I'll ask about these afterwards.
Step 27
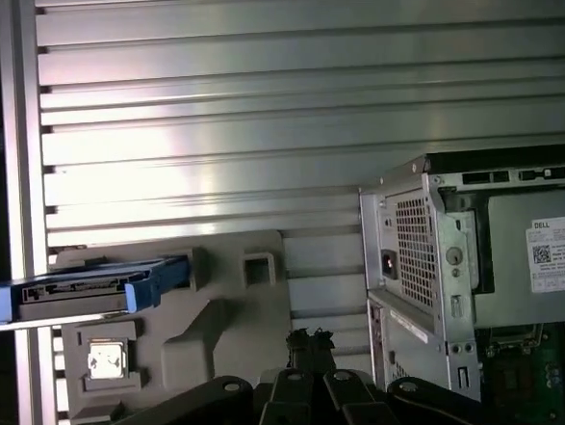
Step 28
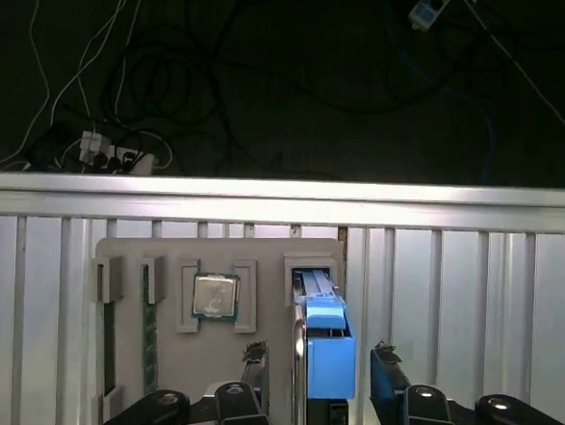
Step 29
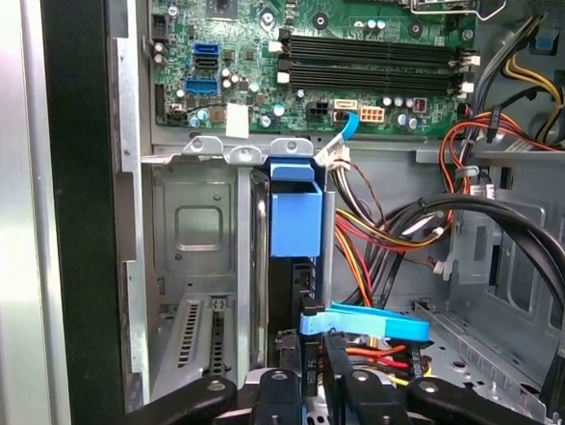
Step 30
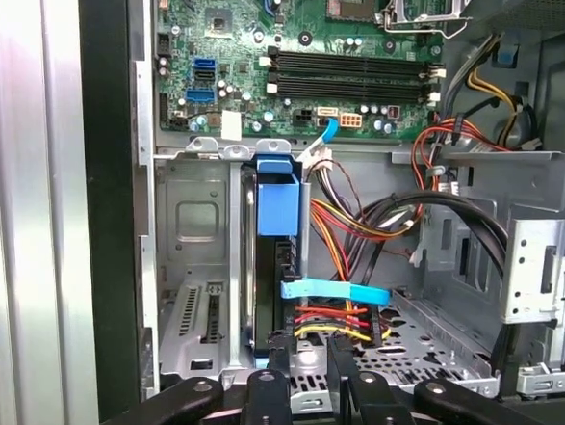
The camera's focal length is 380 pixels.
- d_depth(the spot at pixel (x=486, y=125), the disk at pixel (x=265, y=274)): 16 centimeters.
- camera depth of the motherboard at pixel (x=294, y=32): 32 centimeters.
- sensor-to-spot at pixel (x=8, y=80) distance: 31 centimeters.
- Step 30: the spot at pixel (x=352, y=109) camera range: 33 centimeters.
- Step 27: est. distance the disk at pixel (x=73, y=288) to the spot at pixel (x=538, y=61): 46 centimeters.
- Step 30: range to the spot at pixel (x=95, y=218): 16 centimeters.
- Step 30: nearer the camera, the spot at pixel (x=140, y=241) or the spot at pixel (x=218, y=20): The spot at pixel (x=140, y=241).
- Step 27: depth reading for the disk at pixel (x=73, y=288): 21 centimeters.
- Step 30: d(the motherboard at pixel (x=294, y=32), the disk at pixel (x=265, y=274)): 22 centimeters.
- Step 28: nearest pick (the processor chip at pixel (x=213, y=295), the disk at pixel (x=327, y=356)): The disk.
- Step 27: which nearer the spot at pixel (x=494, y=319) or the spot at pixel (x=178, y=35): The spot at pixel (x=494, y=319).
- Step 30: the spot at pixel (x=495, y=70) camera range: 36 centimeters.
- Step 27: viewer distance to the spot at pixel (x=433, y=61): 38 centimeters.
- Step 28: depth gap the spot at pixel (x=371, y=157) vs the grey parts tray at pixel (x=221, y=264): 82 centimeters.
